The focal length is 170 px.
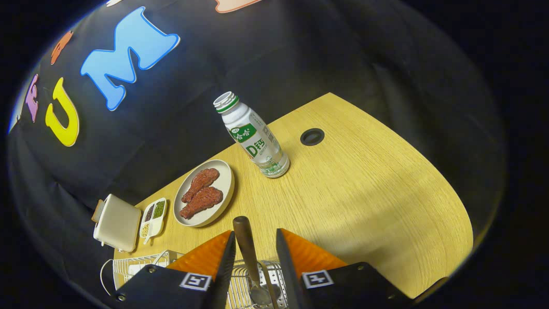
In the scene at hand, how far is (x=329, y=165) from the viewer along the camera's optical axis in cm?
28.9

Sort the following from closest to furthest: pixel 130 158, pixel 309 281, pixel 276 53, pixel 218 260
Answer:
pixel 309 281
pixel 218 260
pixel 276 53
pixel 130 158

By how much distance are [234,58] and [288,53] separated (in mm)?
149

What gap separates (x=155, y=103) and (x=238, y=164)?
332 millimetres

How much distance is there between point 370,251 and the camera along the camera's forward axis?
0.503ft

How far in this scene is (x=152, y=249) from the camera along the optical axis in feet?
1.056

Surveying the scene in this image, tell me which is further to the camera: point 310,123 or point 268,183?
point 310,123

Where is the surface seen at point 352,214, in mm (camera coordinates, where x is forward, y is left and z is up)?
(207, -111, -93)

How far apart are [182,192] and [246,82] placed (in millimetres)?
395

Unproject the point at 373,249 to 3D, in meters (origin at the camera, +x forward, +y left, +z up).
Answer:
(0.153, -0.129, -0.131)

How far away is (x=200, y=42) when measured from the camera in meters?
0.323

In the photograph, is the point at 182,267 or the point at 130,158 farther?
the point at 130,158

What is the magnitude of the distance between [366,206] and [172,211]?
48.4cm

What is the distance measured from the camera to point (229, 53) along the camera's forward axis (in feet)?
1.198

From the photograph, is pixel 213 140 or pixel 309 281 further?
pixel 213 140

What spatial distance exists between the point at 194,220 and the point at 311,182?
0.908 feet

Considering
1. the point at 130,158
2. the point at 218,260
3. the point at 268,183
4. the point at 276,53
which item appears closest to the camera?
the point at 218,260

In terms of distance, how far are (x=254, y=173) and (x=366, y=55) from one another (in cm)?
57.4

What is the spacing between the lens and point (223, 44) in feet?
1.135

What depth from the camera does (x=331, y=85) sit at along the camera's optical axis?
18.84 inches

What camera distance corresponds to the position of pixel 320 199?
249mm

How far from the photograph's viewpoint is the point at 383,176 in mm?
221

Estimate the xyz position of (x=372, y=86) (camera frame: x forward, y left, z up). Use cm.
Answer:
(49.5, -35.8, 28.5)
